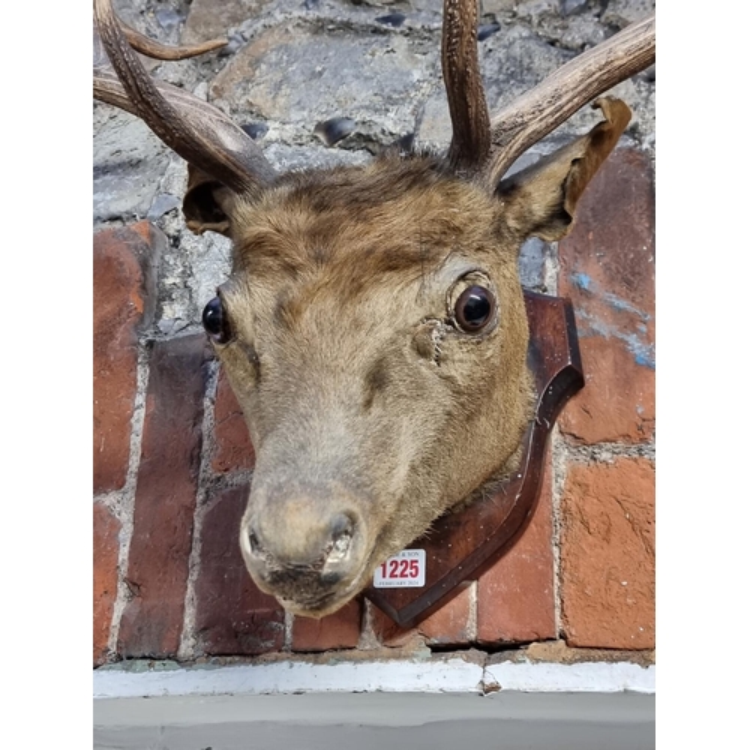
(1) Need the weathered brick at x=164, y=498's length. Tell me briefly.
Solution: I'd guess 0.219 m.
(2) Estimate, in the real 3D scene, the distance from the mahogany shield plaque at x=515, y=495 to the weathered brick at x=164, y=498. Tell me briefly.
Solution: I'd say 0.250 m.
